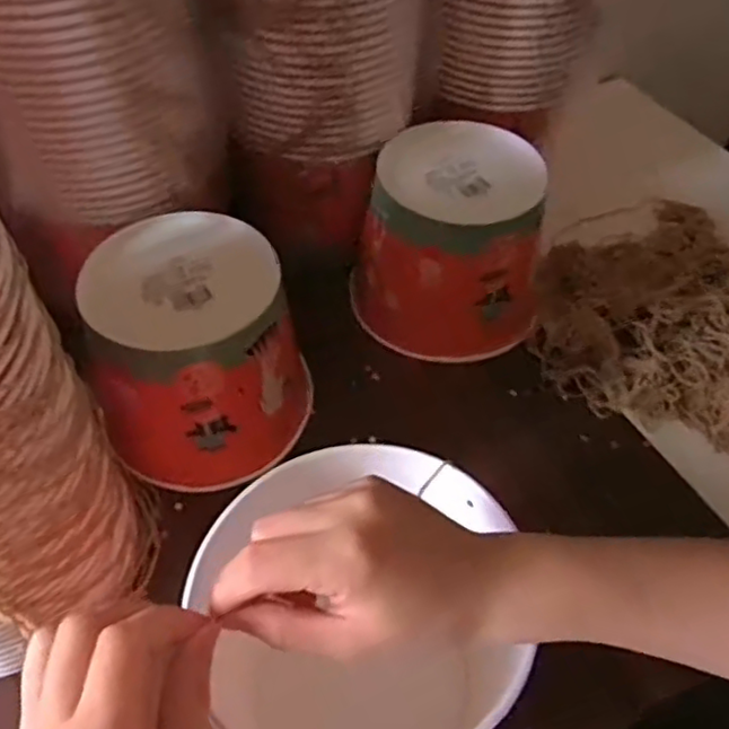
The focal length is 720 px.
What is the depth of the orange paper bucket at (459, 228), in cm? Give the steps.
Edges: (447, 121), (447, 363)
Actual size ≈ 19.5 cm
Size in pixels = 363 − 121 = 242 px
Distance from the camera = focal length × actual size ÷ size in pixels = 720 × 19.5 ÷ 242 = 58.0 cm
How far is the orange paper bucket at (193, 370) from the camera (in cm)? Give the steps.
Edges: (193, 212), (193, 492)
Actual size ≈ 19.8 cm
Size in pixels = 492 − 212 = 280 px
Distance from the camera = focal length × actual size ÷ size in pixels = 720 × 19.8 ÷ 280 = 50.9 cm
